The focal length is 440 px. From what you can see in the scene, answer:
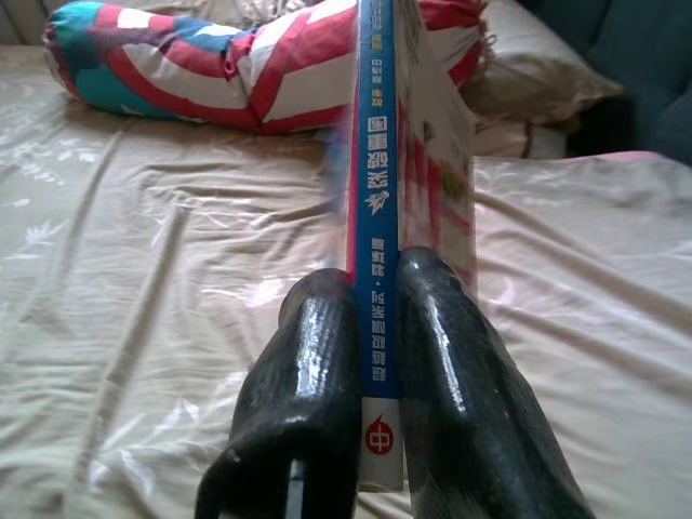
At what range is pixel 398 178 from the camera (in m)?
0.102

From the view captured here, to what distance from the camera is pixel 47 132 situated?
86.8 cm

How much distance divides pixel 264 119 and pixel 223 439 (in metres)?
0.617

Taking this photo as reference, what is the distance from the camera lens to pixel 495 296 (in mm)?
463

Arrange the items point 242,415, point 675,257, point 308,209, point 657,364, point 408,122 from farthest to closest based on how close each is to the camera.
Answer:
point 308,209
point 675,257
point 657,364
point 408,122
point 242,415

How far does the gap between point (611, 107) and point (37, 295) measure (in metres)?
0.997

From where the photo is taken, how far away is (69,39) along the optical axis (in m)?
0.851

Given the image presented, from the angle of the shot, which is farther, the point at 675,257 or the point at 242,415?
the point at 675,257

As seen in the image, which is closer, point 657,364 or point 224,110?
point 657,364

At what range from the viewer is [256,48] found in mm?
788

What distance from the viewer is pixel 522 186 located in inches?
22.96

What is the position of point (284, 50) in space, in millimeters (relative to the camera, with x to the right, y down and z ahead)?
(-99, -358, 753)

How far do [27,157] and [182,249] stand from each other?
42.4 cm

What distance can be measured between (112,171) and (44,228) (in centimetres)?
16.7

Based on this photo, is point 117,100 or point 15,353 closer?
point 15,353

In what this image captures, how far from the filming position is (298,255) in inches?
24.74

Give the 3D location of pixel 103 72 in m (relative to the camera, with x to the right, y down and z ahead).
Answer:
(-0.475, -0.362, 0.857)

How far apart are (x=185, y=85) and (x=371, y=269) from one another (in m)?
0.871

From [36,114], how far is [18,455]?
80.1 centimetres

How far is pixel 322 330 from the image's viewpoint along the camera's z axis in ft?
0.221

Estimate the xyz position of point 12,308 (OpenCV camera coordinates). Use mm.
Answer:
(-406, 68, 531)

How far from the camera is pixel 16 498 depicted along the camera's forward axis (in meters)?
0.371

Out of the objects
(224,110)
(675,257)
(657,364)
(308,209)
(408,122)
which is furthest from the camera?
(224,110)
